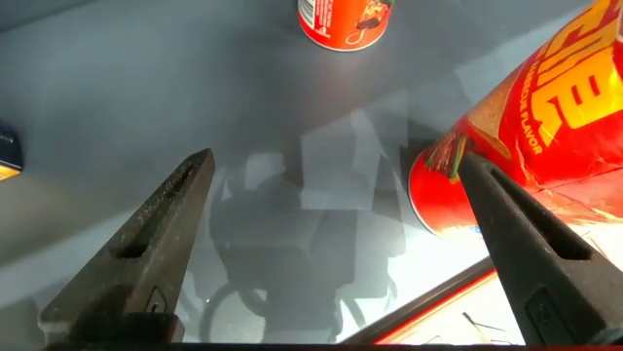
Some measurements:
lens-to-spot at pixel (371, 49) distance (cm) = 23
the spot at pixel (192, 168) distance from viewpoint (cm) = 11
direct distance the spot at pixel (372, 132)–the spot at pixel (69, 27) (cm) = 22
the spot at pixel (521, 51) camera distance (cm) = 23
